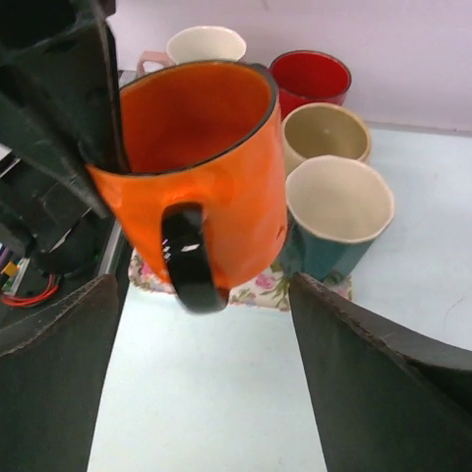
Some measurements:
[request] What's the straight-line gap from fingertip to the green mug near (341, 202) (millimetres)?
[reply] 204 mm.
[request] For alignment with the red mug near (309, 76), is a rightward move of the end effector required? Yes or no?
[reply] Yes.
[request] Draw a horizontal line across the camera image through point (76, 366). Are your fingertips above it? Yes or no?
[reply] Yes.
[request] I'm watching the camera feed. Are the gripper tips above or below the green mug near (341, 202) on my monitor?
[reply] Below.
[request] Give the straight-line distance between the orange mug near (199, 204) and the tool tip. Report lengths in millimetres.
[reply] 31 mm.
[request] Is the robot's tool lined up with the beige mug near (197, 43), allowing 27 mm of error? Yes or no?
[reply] No.
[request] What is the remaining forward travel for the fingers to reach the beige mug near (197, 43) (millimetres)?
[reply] 353 mm.
